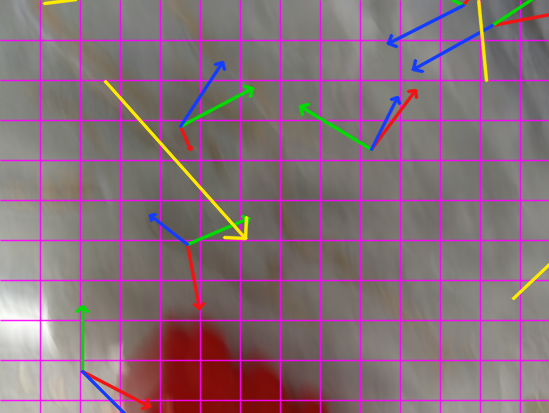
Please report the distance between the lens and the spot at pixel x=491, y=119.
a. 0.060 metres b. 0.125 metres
b
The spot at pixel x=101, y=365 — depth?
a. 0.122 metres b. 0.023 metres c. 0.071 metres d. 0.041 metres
a
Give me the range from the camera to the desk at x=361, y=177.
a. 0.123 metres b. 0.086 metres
a
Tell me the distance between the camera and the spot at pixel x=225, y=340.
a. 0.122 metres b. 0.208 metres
a
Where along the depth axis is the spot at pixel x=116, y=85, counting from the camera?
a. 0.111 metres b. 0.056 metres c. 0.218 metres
a
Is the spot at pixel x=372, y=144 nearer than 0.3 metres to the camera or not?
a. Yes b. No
a
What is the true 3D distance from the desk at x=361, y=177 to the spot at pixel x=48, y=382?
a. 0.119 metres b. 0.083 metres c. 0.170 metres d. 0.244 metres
b
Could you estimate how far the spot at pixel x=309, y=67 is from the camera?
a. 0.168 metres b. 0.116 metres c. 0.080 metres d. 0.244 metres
b
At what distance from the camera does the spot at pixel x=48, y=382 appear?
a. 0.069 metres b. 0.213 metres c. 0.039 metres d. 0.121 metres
d
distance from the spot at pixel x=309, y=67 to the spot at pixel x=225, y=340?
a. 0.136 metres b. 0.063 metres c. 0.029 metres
b
